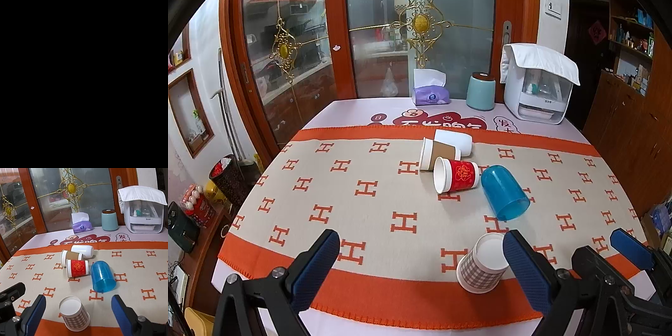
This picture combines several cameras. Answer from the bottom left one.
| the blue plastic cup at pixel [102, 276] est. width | 6.9 centimetres. |
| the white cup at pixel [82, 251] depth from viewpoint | 48.0 centimetres. |
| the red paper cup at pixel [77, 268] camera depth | 39.5 centimetres. |
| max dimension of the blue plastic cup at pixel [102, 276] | 10.8 centimetres. |
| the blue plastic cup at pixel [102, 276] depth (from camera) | 32.5 centimetres. |
